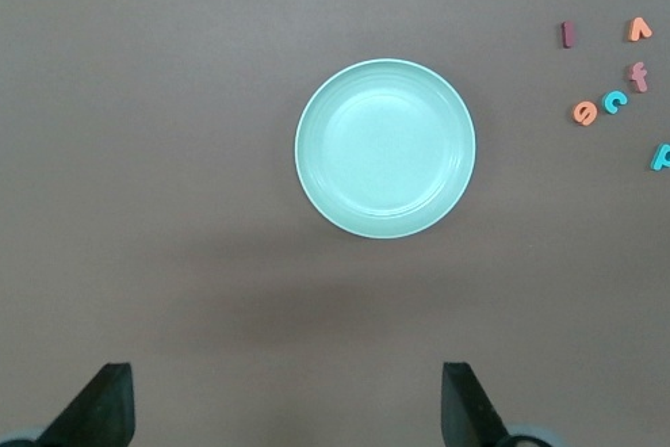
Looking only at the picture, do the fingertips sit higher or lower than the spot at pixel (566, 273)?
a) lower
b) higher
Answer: a
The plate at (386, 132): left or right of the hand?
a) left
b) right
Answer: b
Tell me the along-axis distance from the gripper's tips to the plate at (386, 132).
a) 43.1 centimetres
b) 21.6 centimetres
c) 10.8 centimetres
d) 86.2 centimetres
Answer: a
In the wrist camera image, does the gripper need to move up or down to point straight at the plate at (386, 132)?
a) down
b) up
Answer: b
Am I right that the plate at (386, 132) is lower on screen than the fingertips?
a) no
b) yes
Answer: a
